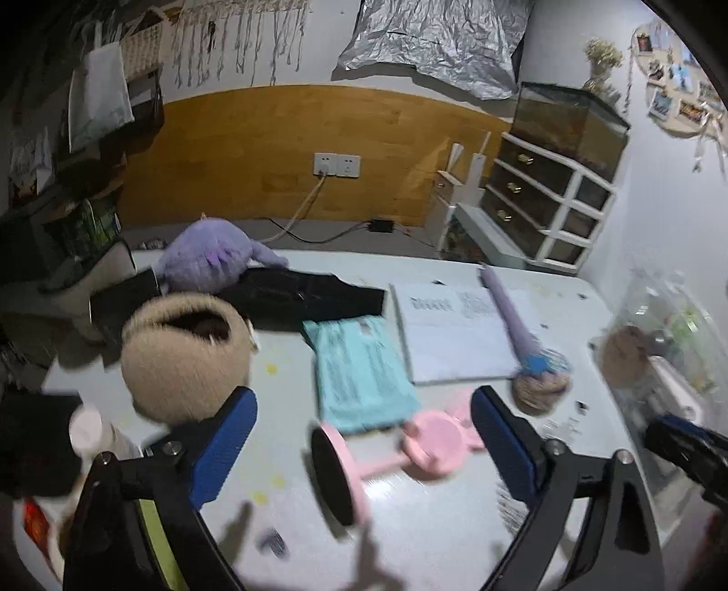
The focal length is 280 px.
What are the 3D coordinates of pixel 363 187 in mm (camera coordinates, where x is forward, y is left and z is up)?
(972, -7, 462)

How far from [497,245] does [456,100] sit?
0.61 meters

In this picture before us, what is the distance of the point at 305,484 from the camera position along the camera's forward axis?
224mm

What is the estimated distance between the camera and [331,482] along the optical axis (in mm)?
179

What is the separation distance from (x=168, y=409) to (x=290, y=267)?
31.1cm

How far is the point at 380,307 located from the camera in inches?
15.24

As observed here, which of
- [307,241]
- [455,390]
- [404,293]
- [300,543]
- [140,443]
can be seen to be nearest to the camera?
[300,543]

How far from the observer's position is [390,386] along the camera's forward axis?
286 mm

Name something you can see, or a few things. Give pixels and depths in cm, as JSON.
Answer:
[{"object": "beige fuzzy pouch", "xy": [182, 355], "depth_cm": 21.5}, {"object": "stand", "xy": [428, 443], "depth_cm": 24.0}, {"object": "teal wipes pack", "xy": [360, 378], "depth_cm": 28.7}, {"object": "paper sheet", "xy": [455, 332], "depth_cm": 38.5}, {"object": "purple plush", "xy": [209, 259], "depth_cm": 29.1}]

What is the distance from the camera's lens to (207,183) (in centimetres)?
88.3

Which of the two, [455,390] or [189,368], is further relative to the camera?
[455,390]

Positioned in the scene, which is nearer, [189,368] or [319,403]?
[189,368]

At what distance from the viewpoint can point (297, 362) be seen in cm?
33.0

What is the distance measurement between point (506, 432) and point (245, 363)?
0.841ft

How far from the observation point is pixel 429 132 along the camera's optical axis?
0.84 meters

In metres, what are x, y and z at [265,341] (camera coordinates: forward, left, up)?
(0.346, 0.125, -0.039)

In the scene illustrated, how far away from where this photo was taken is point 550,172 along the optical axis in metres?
0.48

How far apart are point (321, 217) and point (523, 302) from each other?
0.81 metres
